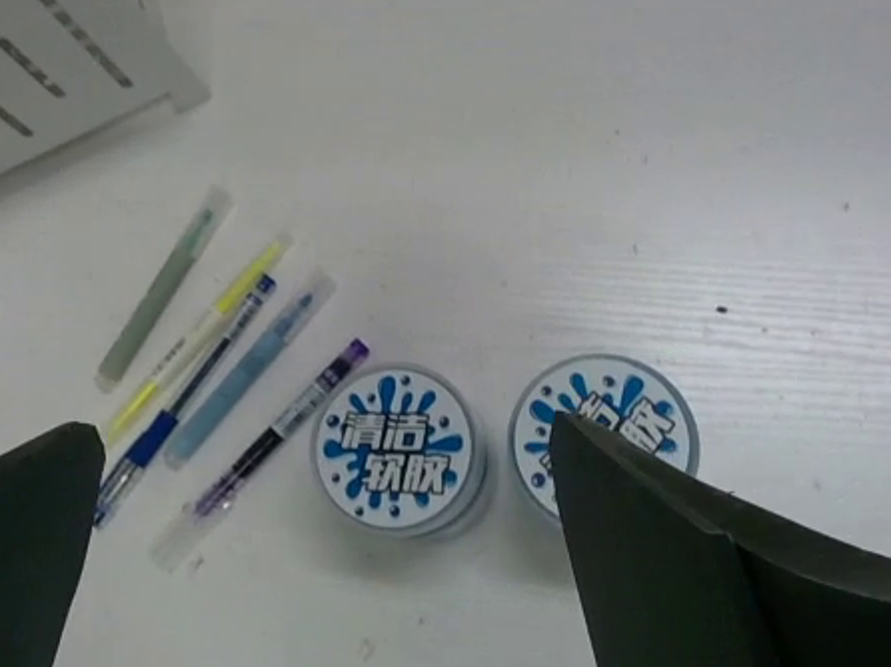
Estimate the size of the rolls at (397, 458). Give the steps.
Physical span: about 6.2 cm
Edges: (379, 370), (414, 534)
Span in pixels = sqrt((414 - 379)^2 + (534 - 370)^2) = 168 px
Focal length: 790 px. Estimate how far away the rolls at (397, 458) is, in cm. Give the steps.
Depth = focal length * physical span / span in pixels = 790 * 6.2 / 168 = 29.2 cm
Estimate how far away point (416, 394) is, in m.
0.29
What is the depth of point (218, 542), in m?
0.37
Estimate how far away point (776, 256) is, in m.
0.34
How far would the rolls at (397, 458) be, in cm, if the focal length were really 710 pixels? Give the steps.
Depth = focal length * physical span / span in pixels = 710 * 6.2 / 168 = 26.2 cm
